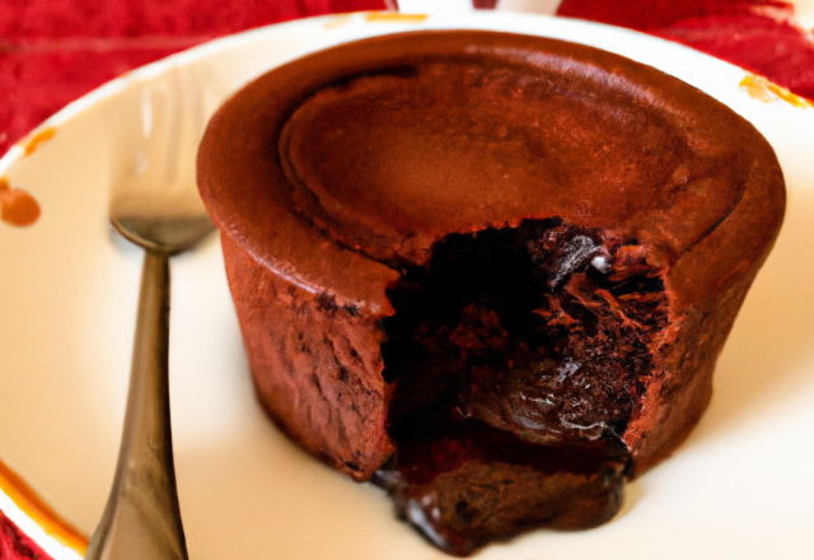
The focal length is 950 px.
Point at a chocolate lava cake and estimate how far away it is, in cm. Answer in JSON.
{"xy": [489, 265], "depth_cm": 13.0}
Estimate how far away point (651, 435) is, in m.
0.12
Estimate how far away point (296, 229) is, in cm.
11.6
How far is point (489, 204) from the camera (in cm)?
12.5
